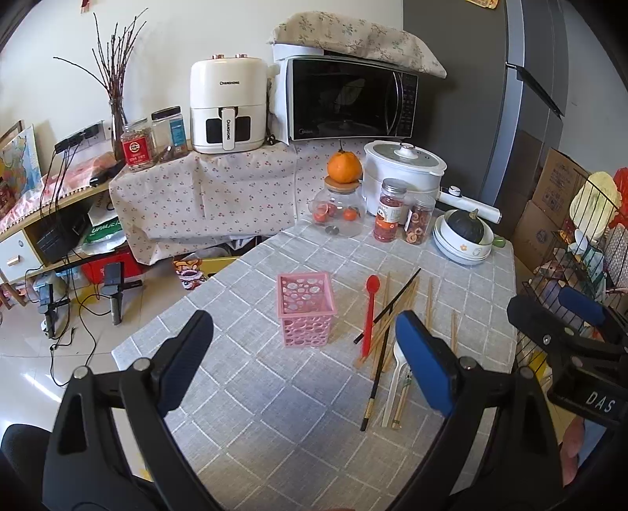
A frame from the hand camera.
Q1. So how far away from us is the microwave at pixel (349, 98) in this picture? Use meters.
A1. 0.601 m

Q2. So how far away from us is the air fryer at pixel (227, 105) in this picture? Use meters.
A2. 0.550 m

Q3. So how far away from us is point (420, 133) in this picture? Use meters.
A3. 0.871 m

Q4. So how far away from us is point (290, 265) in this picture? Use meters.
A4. 0.506 m

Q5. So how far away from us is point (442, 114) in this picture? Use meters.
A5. 0.731 m

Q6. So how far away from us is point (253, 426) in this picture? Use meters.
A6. 0.259 m

